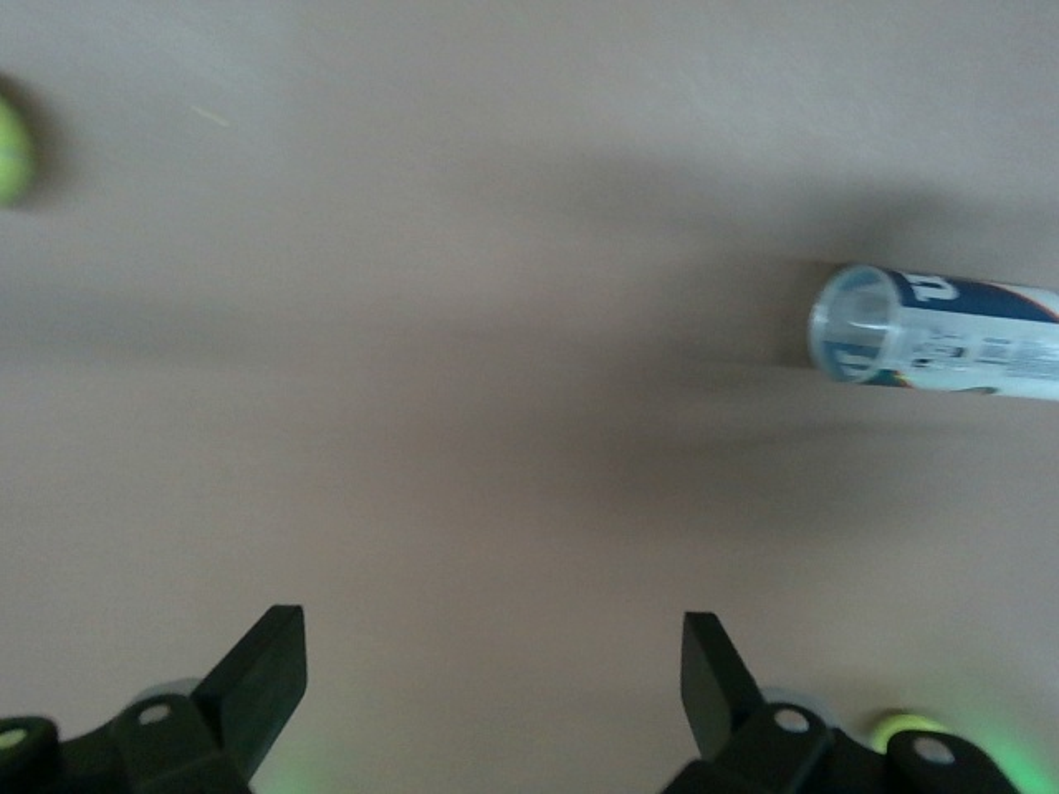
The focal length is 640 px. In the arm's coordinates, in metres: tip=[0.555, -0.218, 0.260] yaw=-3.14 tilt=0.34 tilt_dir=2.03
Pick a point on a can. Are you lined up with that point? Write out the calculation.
Can: pixel (902, 330)
Where the gripper would land: (451, 343)
Offset right in the image ≈ 0.253 m
Offset up in the image ≈ 0.016 m
Image right, in the arm's axes = (cos(yaw), sin(yaw)) = (cos(-3.14), sin(-3.14)) = (-1.000, -0.002)
Image up, in the arm's axes = (-sin(yaw), cos(yaw)) = (0.002, -1.000)
Move = offset right × image right + offset up × image up = 0.253 × (-1.000, -0.002) + 0.016 × (0.002, -1.000) = (-0.253, -0.017) m
Goal = tip + move = (0.555, -0.218) + (-0.253, -0.017) = (0.302, -0.235) m
Length of the move = √((-0.253)² + (-0.017)²) = 0.254 m
Lined up (within 0.02 m)? 0.254 ≥ 0.02, so no
